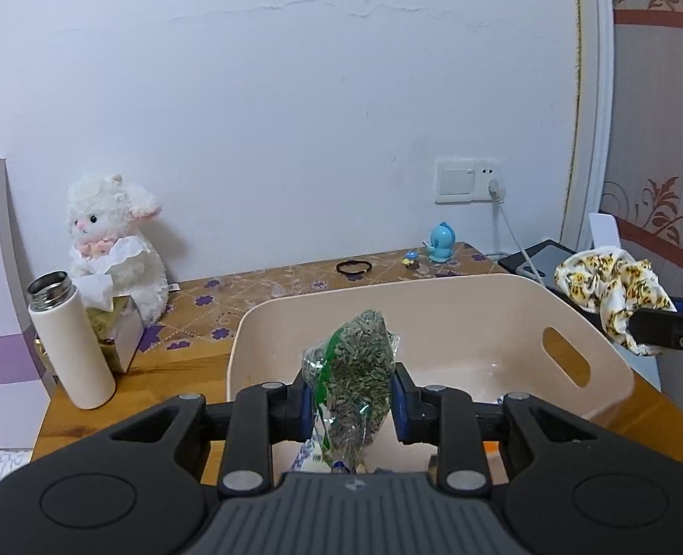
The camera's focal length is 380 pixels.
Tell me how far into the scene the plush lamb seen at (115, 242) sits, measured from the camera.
483 mm
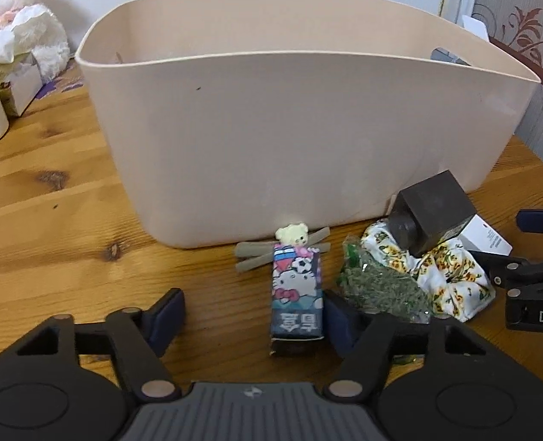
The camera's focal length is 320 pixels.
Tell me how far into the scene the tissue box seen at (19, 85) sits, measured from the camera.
297 mm
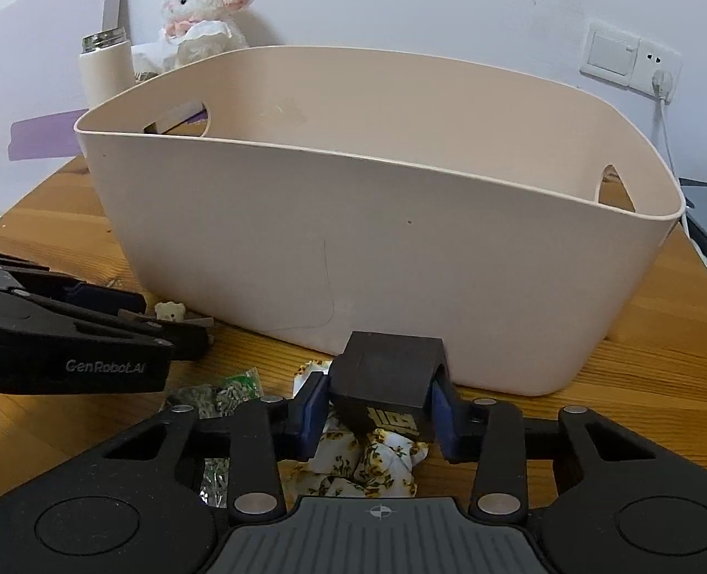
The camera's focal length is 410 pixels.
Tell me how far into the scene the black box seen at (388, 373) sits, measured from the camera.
140 mm
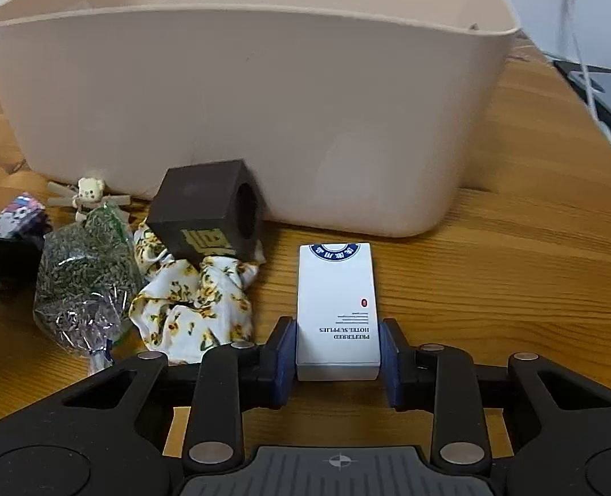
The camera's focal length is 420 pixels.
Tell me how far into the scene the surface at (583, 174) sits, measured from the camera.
280 mm
